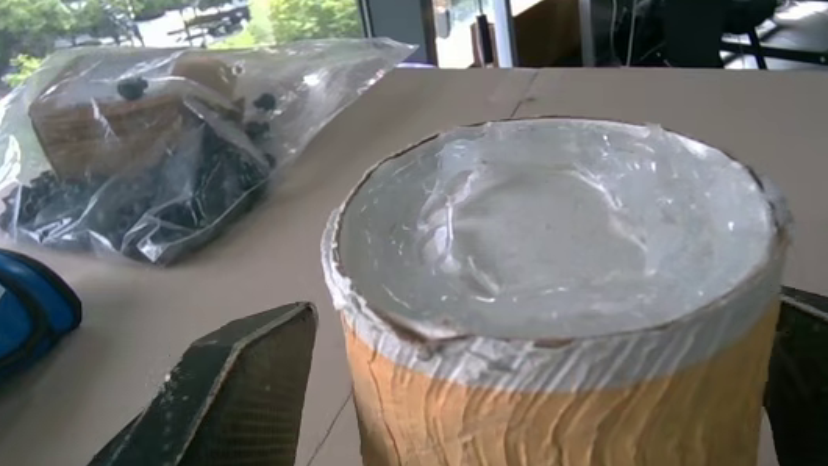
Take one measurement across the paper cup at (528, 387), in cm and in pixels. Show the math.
Actual size ≈ 4.6 cm
Edge pixels: (355, 387), (761, 387)
Apparent size = 761 - 355 = 406 px
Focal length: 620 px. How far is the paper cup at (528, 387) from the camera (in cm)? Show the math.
Distance from the camera = focal length · actual size / apparent size = 620 · 4.6 / 406 = 7.0 cm
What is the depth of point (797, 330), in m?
0.079
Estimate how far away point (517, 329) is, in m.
0.060
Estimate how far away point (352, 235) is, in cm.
7.7
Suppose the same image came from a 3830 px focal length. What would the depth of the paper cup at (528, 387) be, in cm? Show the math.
Distance from the camera = focal length · actual size / apparent size = 3830 · 4.6 / 406 = 43.4 cm
